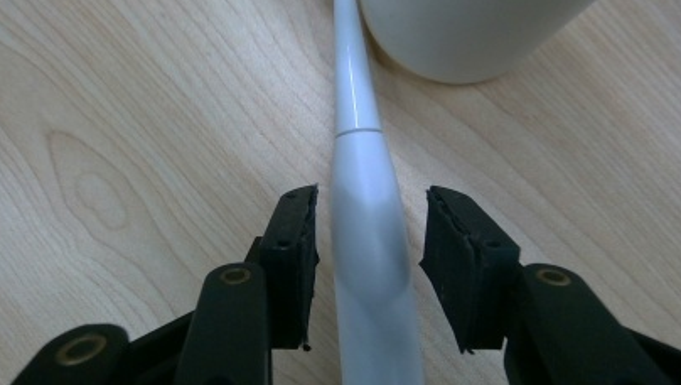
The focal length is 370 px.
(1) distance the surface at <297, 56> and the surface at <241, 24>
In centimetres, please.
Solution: ~2.5 cm
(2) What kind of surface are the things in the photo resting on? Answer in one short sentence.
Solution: They are resting on a light surface with a wood-grain pattern.
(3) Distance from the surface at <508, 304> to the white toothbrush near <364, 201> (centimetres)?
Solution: ~4.2 cm
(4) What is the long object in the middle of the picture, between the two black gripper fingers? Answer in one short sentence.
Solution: It looks like a white electric toothbrush.
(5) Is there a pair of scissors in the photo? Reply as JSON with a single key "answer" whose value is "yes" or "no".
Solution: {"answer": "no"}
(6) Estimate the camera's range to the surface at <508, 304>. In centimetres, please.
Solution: ~7.3 cm
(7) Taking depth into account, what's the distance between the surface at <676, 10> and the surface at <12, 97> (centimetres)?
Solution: ~25.1 cm
